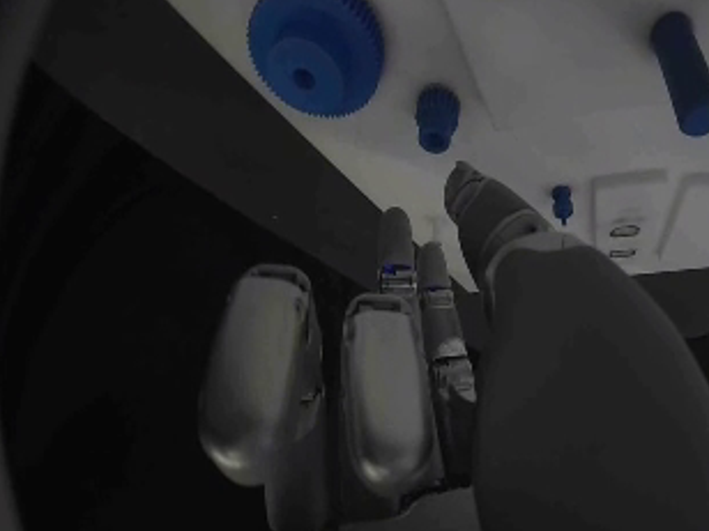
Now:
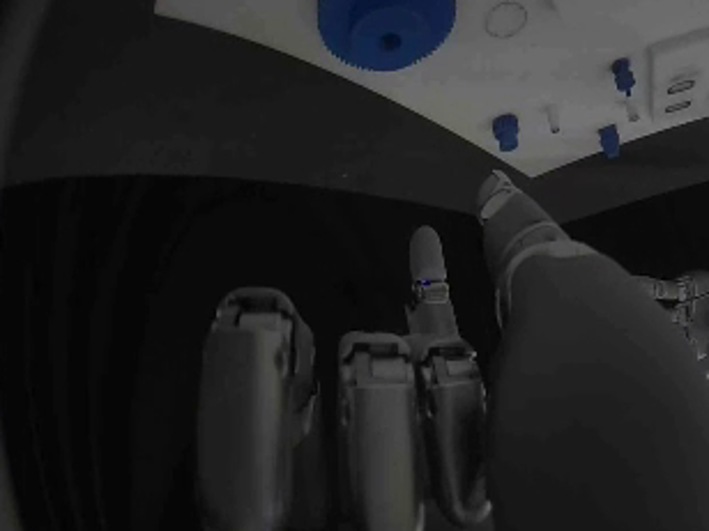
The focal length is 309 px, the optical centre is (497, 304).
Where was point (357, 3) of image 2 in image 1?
[282, 28]
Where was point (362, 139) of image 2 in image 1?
[292, 184]
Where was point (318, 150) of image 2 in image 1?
[250, 177]
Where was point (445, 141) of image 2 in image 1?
[375, 221]
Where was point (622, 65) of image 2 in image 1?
[563, 192]
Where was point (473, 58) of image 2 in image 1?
[402, 137]
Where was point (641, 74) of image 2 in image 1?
[582, 207]
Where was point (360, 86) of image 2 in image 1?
[291, 125]
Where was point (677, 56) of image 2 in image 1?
[621, 194]
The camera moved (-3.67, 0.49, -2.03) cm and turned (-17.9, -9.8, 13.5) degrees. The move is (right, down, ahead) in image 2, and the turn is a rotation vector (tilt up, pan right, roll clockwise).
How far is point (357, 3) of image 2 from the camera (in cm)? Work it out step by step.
In image 1: (282, 28)
Lens distortion: too large to triangulate
Depth ≈ 9.2 cm
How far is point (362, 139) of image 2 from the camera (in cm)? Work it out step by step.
In image 1: (292, 184)
Lens distortion: too large to triangulate
Depth ≈ 21.8 cm
